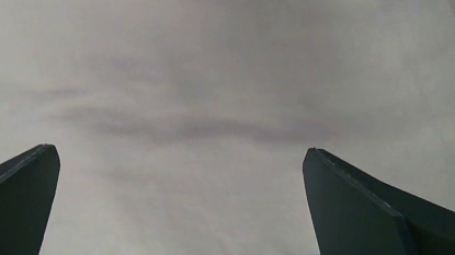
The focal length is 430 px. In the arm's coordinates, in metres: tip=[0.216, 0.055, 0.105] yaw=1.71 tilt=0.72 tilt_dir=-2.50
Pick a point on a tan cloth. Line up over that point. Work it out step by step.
Tan cloth: at (188, 14)
Spot straight below the gripper: (248, 99)
Error right in the picture ≈ -0.035 m
Error up in the picture ≈ 0.044 m
Picture right, in the arm's axes = (cos(yaw), sin(yaw)) = (cos(1.71), sin(1.71)) = (-0.139, 0.990)
Picture up, in the arm's axes = (-sin(yaw), cos(yaw)) = (-0.990, -0.139)
Move = error right × picture right + error up × picture up = -0.035 × (-0.139, 0.990) + 0.044 × (-0.990, -0.139) = (-0.039, -0.041) m
New position = tip + move = (0.216, 0.055) + (-0.039, -0.041) = (0.177, 0.014) m
Distance to move = √((-0.039)² + (-0.041)²) = 0.057 m
Lined up before moving (within 0.02 m)? 0.057 ≥ 0.02, so no
